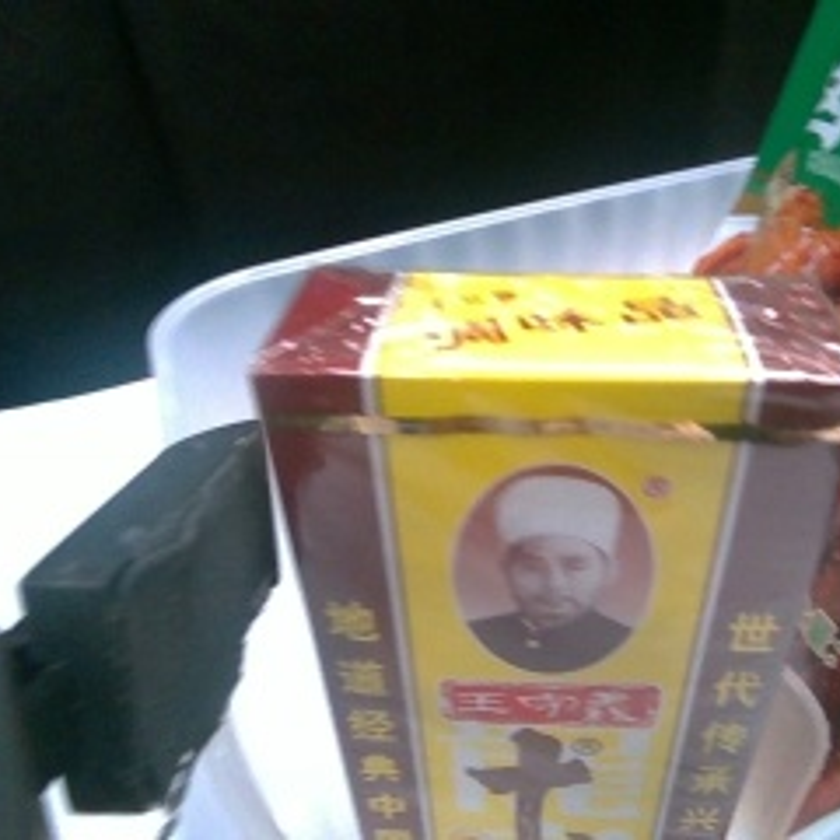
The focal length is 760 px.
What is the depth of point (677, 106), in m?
1.258
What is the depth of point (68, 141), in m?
0.899
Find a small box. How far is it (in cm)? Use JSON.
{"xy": [561, 439], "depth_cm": 7.5}
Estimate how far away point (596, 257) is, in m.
0.212
